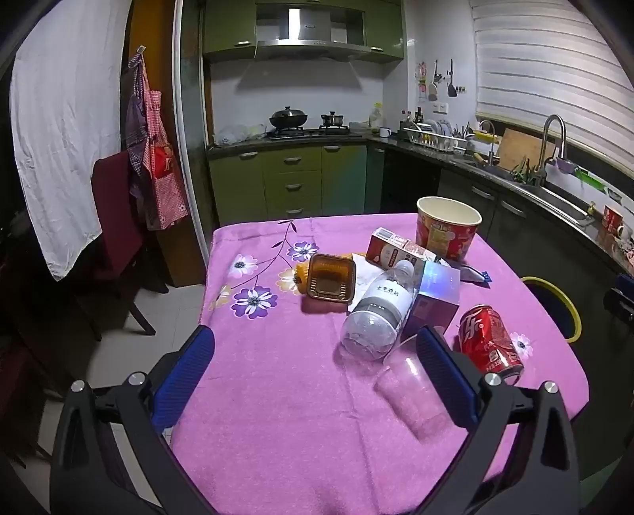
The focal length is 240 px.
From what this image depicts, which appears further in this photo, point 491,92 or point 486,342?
point 491,92

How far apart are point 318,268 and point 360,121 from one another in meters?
2.393

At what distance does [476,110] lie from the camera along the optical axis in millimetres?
1235

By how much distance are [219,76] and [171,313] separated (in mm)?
2050

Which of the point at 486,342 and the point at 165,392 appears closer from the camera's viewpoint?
the point at 165,392

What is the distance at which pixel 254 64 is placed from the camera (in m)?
1.659

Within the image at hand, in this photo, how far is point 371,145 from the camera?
5.757 feet

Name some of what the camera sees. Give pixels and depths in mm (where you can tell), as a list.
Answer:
- clear cup [412, 391]
- brown tray [331, 279]: 379 mm
- clear plastic bottle [377, 312]
- pink flowered tablecloth [277, 376]: 261 mm
- dark red chair [115, 221]: 865 mm

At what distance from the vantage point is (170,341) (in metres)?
1.124

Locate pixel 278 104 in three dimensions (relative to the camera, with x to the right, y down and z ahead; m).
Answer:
(-0.336, -1.468, 1.942)

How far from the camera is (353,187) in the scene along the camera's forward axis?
79.70 inches

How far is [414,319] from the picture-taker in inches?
11.03

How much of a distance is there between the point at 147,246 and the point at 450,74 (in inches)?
101.86

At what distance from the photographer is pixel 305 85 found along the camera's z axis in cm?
189.7

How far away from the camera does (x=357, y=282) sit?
0.379 meters

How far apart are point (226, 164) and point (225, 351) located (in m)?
1.690

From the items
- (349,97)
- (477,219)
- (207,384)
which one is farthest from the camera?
(349,97)

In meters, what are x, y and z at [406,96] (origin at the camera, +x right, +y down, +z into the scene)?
(0.855, -1.518, 1.768)
